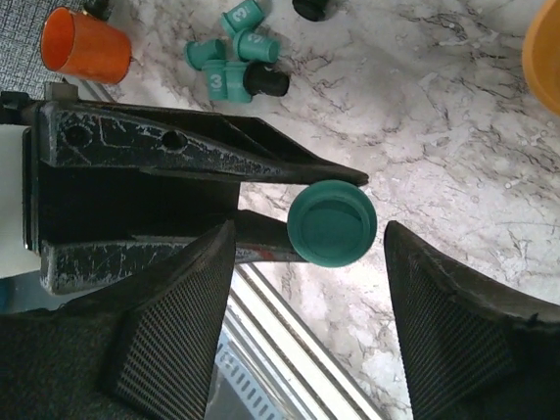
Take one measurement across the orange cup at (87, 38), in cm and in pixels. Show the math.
Actual size: about 8.2 cm
Edge pixels: (78, 77), (93, 18)
Size in the image = sqrt((93 - 78)^2 + (77 - 18)^2) = 61 px
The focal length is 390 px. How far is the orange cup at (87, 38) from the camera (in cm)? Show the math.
Distance from the camera = focal length * actual size / size in the image = 390 * 8.2 / 61 = 52.4 cm
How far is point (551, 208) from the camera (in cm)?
29.0
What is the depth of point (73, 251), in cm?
14.2
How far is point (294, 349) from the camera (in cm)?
40.3
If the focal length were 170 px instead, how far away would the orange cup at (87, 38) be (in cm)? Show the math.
Distance from the camera = focal length * actual size / size in the image = 170 * 8.2 / 61 = 22.9 cm
